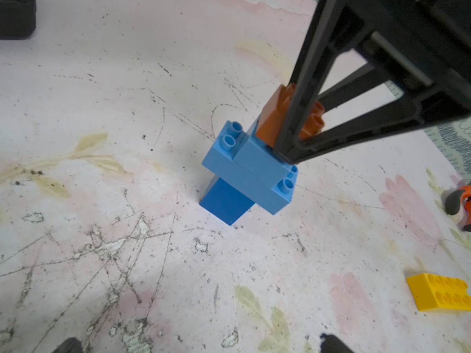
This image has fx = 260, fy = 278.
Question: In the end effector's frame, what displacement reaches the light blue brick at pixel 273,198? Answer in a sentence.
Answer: Travel 48 mm right, 12 mm up and 96 mm forward.

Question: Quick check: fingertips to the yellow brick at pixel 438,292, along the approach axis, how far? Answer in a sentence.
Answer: The yellow brick at pixel 438,292 is 132 mm ahead.

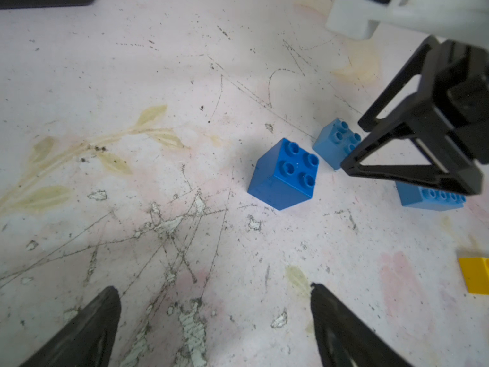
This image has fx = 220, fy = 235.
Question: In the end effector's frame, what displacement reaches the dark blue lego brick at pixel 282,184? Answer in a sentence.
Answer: Travel 45 mm right, 18 mm up and 65 mm forward.

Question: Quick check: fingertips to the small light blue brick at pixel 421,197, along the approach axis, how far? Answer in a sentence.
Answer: The small light blue brick at pixel 421,197 is 118 mm ahead.

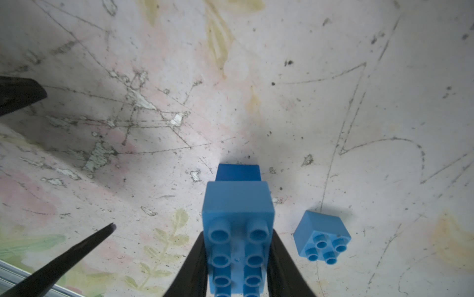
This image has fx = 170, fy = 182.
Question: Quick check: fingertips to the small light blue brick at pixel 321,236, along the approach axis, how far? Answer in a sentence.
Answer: The small light blue brick at pixel 321,236 is 26 mm ahead.

